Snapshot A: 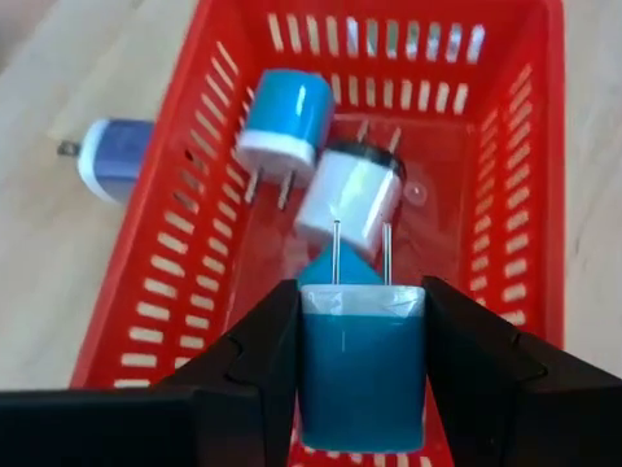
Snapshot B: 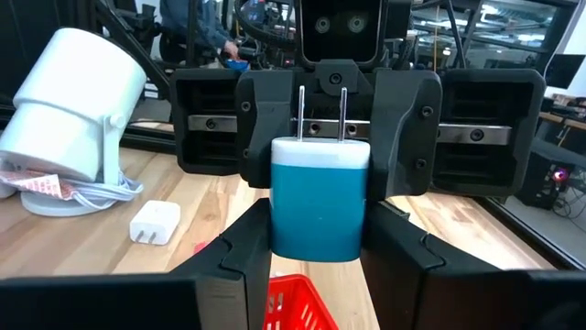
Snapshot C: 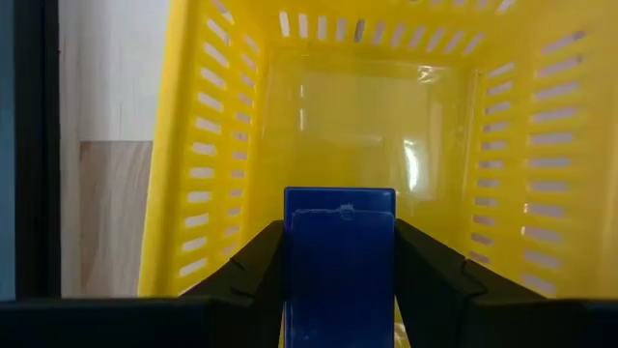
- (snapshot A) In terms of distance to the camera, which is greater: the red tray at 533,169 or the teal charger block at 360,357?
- The red tray, it's more distant.
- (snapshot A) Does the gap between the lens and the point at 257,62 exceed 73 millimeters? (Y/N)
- Y
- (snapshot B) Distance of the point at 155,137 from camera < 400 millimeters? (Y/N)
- N
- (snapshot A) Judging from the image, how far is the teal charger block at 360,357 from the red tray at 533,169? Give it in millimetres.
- roughly 70 millimeters
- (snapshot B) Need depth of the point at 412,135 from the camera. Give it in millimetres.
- Around 134 millimeters.
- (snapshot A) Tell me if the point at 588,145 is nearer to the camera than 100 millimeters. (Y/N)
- N
